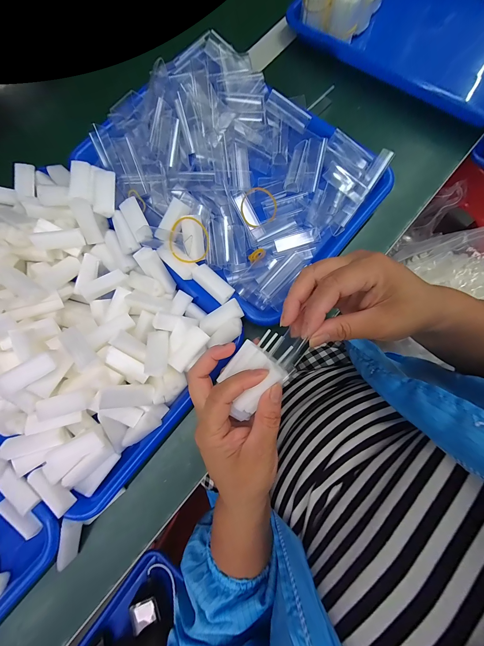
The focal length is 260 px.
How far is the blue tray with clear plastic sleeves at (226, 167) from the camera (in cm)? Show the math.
Opposite edges: (152, 71), (344, 246)
True size ≈ 30.7 cm
Apparent size = √((344 - 152)² + (246 - 71)²) = 260 px
Distance from the camera = focal length × true size / apparent size = 260 × 30.7 / 260 = 30.7 cm
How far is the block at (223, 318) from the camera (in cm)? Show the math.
Opposite edges: (202, 330), (239, 305)
True size ≈ 4.6 cm
Apparent size = √((239 - 202)² + (330 - 305)²) = 45 px
Distance from the camera = focal length × true size / apparent size = 260 × 4.6 / 45 = 26.6 cm
